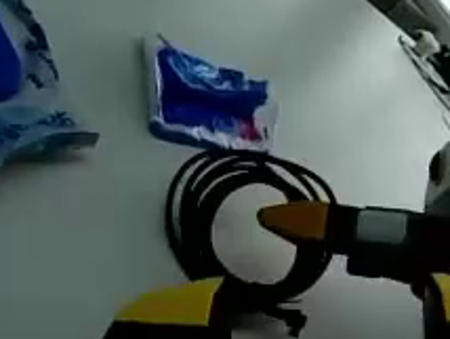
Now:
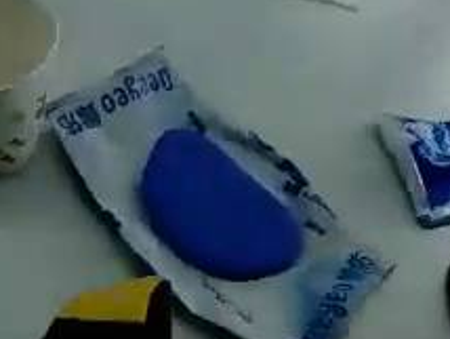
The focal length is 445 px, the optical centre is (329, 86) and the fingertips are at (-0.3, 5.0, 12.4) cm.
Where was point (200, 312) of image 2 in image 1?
out of view
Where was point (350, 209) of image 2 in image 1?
[79, 85]
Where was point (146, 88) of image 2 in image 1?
out of view
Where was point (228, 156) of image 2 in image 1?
out of view
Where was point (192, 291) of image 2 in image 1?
out of view
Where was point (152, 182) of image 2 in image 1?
out of view
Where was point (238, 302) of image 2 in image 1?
out of view
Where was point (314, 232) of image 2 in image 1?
[33, 84]
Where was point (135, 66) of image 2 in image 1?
out of view
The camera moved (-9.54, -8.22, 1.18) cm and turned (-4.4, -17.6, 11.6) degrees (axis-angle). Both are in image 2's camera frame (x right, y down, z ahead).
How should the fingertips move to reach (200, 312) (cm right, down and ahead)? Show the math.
In image 1: out of view, so can't triangulate
Depth ≈ 18.8 cm
Right of the camera ≈ -6.2 cm
Down from the camera ≈ 10.9 cm
Offset = (right, down, depth) - fingertips = (-6.2, 10.9, 18.8) - (-0.3, 5.0, 12.4) = (-5.9, 5.9, 6.4) cm
Would closing now pinch that exact spot? no
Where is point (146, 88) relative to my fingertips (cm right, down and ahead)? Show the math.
In image 1: out of view, so can't triangulate
Depth ≈ 27.3 cm
Right of the camera ≈ -12.0 cm
Down from the camera ≈ 0.1 cm
Offset = (right, down, depth) - fingertips = (-12.0, 0.1, 27.3) - (-0.3, 5.0, 12.4) = (-11.7, -4.9, 14.9) cm
Would closing now pinch that exact spot? no
